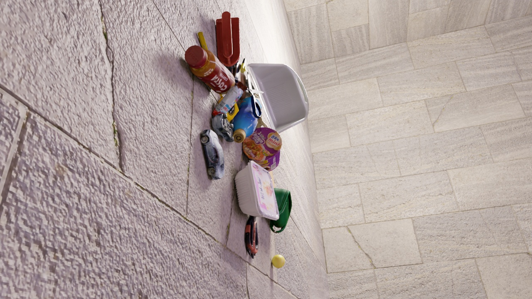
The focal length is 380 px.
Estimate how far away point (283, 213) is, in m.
1.174
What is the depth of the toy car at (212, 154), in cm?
78.0
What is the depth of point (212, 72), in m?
0.775
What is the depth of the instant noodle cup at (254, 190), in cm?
97.5
